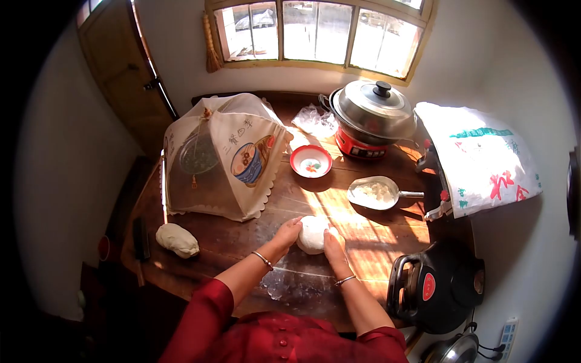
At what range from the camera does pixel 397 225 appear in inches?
23.75

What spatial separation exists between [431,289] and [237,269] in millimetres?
523

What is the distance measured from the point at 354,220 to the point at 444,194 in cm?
32.8

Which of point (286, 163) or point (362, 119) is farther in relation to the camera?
point (286, 163)

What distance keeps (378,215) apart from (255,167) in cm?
45.9

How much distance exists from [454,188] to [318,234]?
1.359 ft

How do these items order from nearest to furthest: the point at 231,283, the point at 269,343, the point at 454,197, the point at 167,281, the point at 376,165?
the point at 269,343 < the point at 231,283 < the point at 454,197 < the point at 167,281 < the point at 376,165

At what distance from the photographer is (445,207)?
1.562ft

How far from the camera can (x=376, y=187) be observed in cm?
65.3

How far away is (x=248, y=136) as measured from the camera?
0.579 m

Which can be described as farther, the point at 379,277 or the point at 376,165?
the point at 376,165

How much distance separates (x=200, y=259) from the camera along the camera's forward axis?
20.87 inches

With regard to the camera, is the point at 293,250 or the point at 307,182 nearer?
the point at 293,250

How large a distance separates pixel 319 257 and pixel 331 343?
0.340m

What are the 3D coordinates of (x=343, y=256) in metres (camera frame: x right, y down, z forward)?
(0.120, 0.167, 0.462)

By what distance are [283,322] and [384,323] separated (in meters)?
0.219

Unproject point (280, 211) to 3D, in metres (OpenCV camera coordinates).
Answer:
(-0.060, 0.062, 0.625)

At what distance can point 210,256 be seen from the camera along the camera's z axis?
1.763ft

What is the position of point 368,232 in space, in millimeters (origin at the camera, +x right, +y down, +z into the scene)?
(240, 133, 591)

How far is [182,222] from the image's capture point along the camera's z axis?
58.6 cm

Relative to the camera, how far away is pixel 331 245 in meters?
0.480

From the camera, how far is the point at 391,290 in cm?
42.6

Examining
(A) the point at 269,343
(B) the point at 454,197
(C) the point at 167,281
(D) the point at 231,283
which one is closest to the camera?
(A) the point at 269,343
